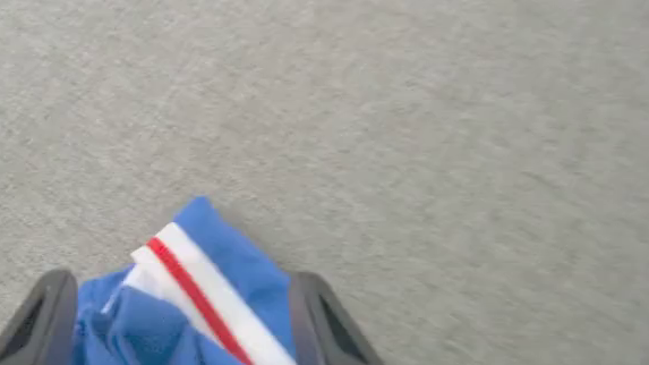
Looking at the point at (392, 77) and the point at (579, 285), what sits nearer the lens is the point at (579, 285).
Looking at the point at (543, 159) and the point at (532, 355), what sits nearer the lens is the point at (532, 355).
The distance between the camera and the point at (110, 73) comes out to 0.211 meters.
